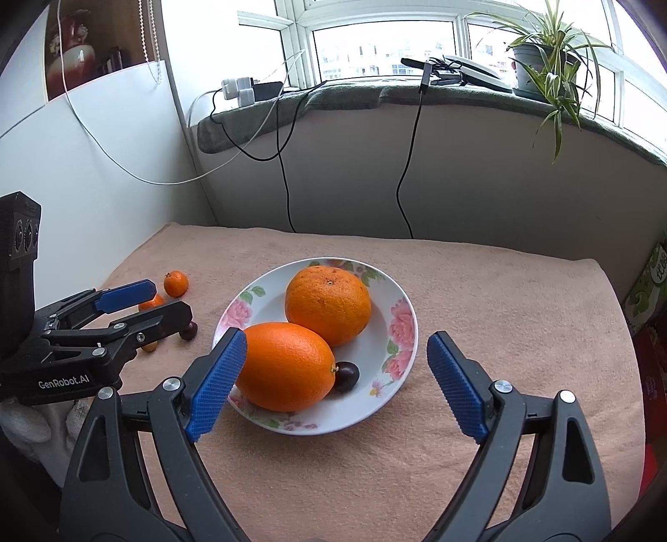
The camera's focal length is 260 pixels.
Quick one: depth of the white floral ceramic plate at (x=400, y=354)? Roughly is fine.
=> Approximately 18 centimeters
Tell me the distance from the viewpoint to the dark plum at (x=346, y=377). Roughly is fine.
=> Approximately 18 centimeters
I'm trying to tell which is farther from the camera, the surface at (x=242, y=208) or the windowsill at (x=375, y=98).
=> The surface at (x=242, y=208)
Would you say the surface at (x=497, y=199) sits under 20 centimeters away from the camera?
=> No
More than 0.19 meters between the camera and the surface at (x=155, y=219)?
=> Yes
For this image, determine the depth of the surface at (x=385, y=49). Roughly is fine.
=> Approximately 84 centimeters
